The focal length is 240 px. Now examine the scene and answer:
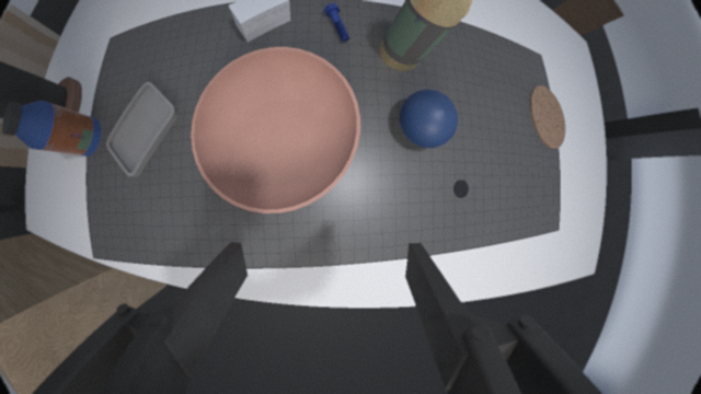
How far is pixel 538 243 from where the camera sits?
284 millimetres

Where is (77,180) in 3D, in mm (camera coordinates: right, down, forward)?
(-354, -22, 171)

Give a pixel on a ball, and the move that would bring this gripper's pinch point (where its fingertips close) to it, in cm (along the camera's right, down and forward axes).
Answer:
[428,118], offset (7.7, -9.3, 8.7)

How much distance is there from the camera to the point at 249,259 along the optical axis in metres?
0.22

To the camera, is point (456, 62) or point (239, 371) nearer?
point (456, 62)

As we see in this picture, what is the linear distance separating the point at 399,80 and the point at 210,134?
0.643 feet

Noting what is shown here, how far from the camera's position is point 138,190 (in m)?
0.19

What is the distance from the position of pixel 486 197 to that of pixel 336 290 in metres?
0.20

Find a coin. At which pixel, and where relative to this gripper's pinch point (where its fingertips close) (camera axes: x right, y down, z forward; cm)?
[460, 188], offset (13.3, -3.7, 15.0)

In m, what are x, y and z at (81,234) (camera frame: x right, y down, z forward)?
(-0.350, 0.049, 0.175)

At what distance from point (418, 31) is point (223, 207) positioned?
23.5cm

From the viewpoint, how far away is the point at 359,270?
23.8 centimetres

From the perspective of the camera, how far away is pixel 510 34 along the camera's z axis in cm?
26.7

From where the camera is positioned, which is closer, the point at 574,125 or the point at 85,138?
the point at 85,138

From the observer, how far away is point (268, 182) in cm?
21.1

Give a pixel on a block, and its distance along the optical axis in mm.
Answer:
[260, 15], 179 mm

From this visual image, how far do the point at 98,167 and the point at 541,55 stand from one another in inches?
26.67

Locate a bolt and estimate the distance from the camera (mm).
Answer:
[336, 21], 211 mm

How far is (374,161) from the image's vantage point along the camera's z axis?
236 mm

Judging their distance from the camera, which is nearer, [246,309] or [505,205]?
[505,205]

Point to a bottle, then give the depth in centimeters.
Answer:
(420, 30), 16.2 centimeters

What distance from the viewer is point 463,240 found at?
257 mm

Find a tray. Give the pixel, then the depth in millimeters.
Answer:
[141, 128], 188 millimeters
